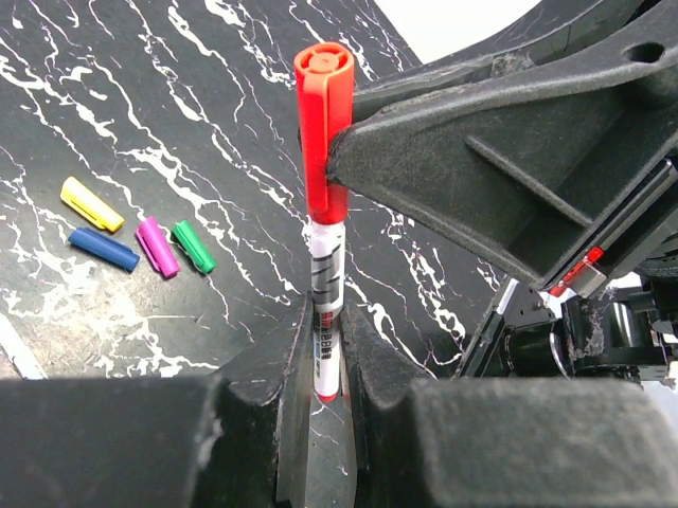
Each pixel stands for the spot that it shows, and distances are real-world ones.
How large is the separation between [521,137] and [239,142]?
288 millimetres

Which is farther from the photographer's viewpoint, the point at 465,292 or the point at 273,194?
the point at 465,292

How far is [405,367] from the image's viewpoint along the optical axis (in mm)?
87

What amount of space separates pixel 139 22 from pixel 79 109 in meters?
0.10

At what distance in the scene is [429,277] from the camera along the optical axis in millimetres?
427

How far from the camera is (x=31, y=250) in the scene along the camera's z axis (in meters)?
0.25

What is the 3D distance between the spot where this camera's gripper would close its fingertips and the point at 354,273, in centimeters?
22.8

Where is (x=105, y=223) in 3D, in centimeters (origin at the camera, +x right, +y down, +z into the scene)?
(-14.7, -2.1, 26.9)

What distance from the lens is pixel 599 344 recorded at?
34.3cm

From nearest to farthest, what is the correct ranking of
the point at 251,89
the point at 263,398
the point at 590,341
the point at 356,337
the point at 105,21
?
the point at 263,398 < the point at 356,337 < the point at 105,21 < the point at 590,341 < the point at 251,89

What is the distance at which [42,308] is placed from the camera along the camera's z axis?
9.53 inches

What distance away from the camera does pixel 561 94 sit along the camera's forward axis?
0.321 ft

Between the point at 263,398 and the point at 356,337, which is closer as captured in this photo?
the point at 263,398

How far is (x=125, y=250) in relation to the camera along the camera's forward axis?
26.8cm

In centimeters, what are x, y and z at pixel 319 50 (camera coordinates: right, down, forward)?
(-0.3, -4.6, 9.2)

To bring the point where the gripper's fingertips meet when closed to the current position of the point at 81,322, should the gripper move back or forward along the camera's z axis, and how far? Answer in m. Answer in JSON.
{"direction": "forward", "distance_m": 0.101}

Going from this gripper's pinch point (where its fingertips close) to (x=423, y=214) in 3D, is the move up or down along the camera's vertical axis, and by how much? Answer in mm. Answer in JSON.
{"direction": "up", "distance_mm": 30}

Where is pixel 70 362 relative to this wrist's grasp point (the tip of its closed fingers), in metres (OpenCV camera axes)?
(-0.151, 0.043, 0.091)

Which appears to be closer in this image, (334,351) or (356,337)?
(356,337)

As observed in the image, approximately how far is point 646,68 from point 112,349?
0.922ft

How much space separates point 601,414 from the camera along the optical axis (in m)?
0.03

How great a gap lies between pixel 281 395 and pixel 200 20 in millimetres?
405

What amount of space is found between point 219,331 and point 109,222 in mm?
103

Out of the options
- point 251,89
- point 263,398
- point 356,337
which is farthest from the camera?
point 251,89

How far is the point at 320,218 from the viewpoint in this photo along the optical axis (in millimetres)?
107

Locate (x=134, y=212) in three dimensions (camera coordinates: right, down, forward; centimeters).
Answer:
(-13.8, -3.1, 28.9)

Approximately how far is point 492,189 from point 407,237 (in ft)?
1.04
